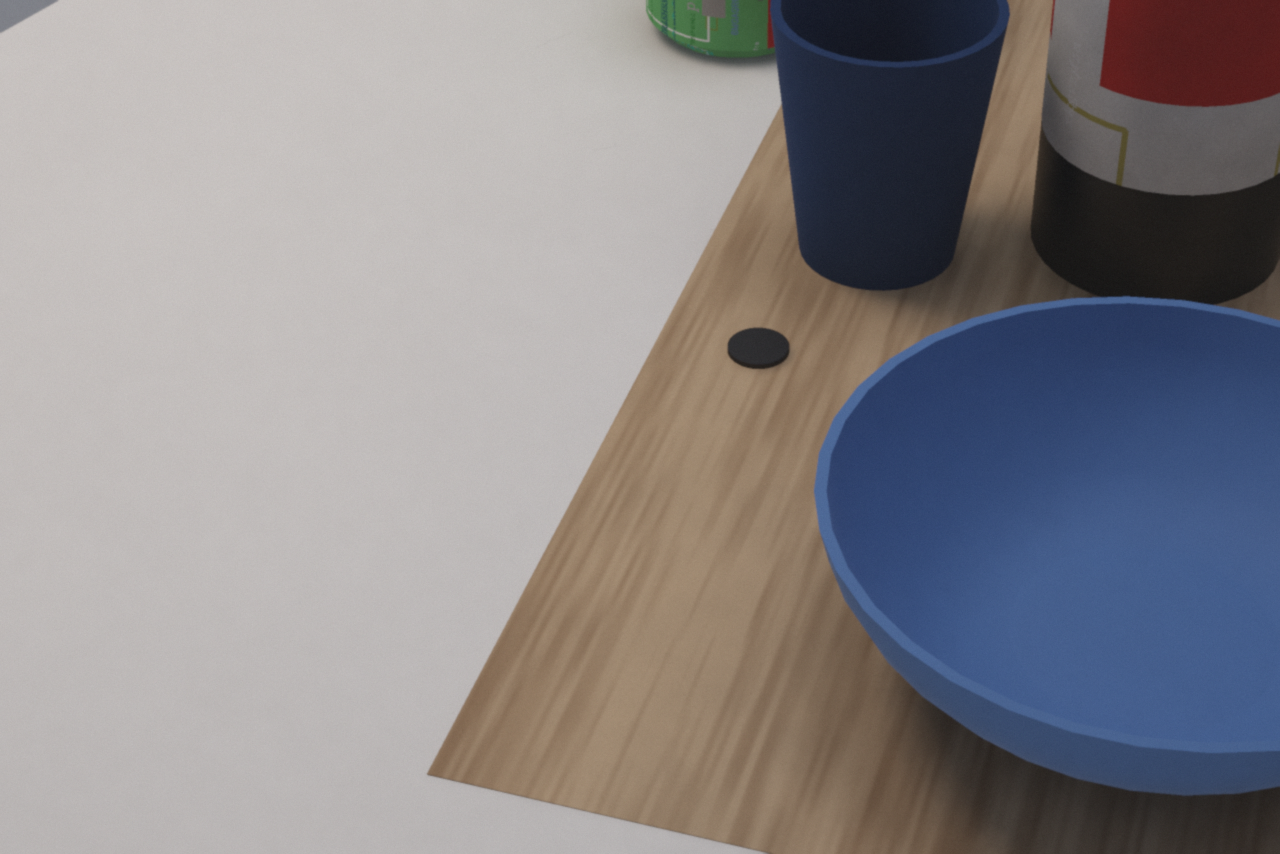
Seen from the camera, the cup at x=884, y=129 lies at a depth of 0.669 metres.
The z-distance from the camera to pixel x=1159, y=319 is 0.623 metres.
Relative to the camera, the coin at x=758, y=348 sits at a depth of 0.687 metres.
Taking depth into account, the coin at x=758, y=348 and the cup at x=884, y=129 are 0.073 metres apart.
